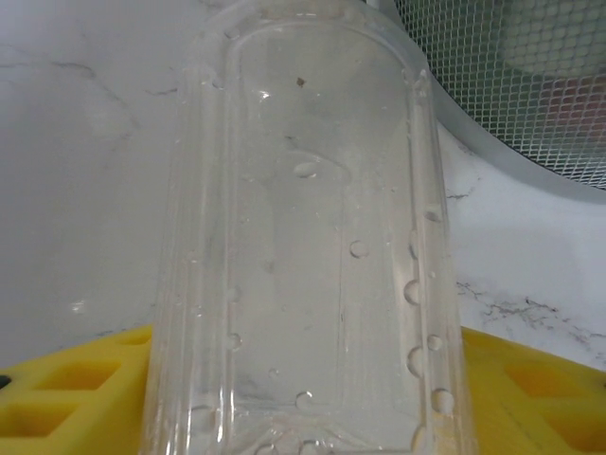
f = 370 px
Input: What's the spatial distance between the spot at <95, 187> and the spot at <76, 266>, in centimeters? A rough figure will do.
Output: ~3 centimeters
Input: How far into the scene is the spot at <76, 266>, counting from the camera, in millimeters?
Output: ~142 millimeters
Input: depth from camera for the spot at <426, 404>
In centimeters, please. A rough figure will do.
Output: ~7 centimeters
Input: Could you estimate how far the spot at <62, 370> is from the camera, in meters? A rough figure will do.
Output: ~0.07 meters
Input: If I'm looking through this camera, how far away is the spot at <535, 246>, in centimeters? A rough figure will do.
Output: ~16 centimeters
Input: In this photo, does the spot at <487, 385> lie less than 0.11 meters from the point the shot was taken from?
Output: yes
